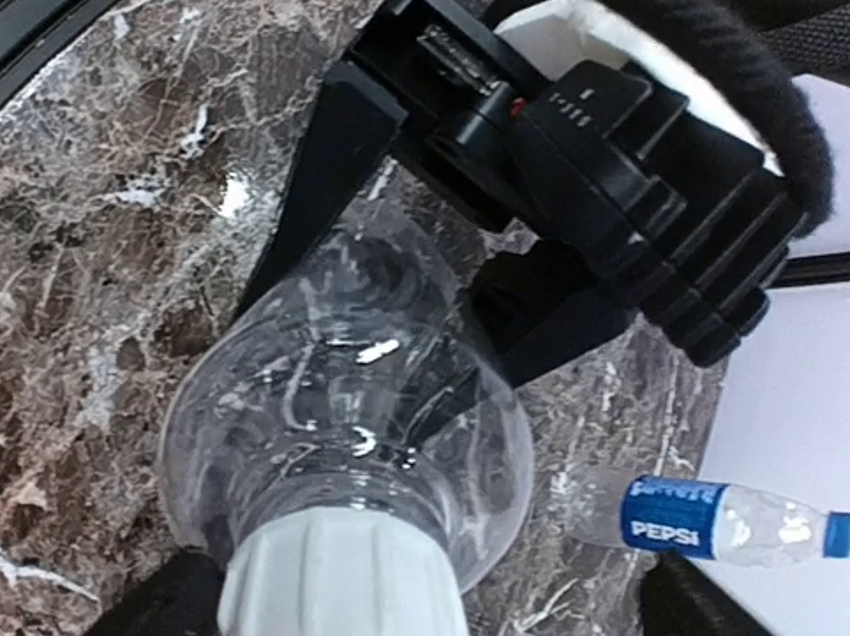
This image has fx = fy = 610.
Which way in the image would the blue-labelled bottle @ <702, 520> need to slide to cover the blue cap @ <840, 524>, left or right? right
Is the blue cap @ <840, 524> inside a full-height crop that spans from the image's right edge to the gripper? yes
If you kept only the pixel columns with index above width / 2, would the blue-labelled bottle @ <702, 520> still be visible? yes
